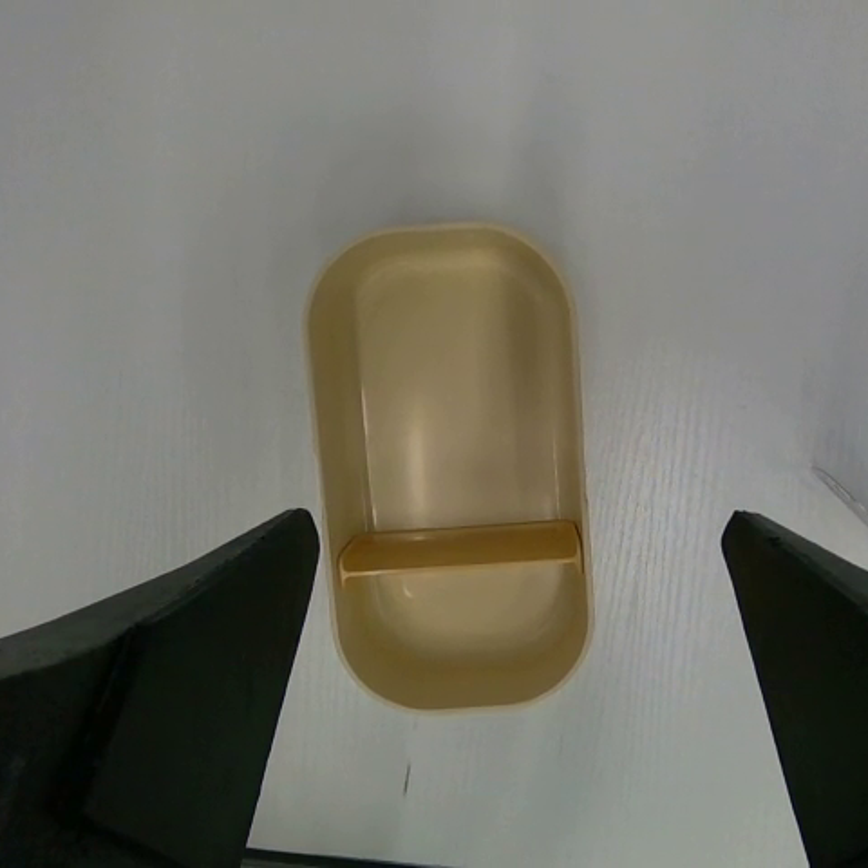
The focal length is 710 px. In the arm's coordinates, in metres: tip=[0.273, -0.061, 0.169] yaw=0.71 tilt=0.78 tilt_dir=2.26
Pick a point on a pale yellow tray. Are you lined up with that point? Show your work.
Pale yellow tray: at (442, 335)
Where the gripper would land, going straight down: (521, 454)
Offset right in the picture ~ -0.034 m
Offset up in the picture ~ 0.051 m
Picture right, in the arm's axes = (cos(yaw), sin(yaw)) = (cos(0.71), sin(0.71)) = (0.758, 0.652)
Picture up, in the arm's axes = (-sin(yaw), cos(yaw)) = (-0.652, 0.758)
Move = offset right * picture right + offset up * picture up = -0.034 * (0.758, 0.652) + 0.051 * (-0.652, 0.758) = (-0.059, 0.016) m
Target = tip + move = (0.273, -0.061) + (-0.059, 0.016) = (0.214, -0.045) m
Distance to move = sqrt((-0.059)**2 + 0.016**2) = 0.061 m
Lined up (within 0.02 m)? 0.061 >= 0.02, so no
